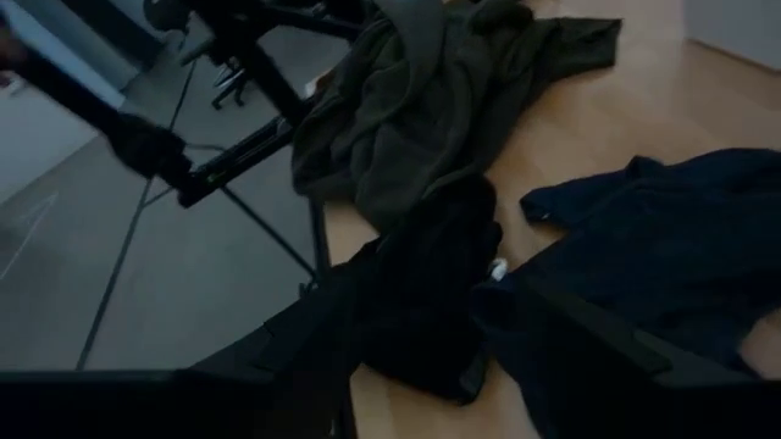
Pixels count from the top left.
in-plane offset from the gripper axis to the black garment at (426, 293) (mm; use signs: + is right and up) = [15, -107]
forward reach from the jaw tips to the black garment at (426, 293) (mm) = 178
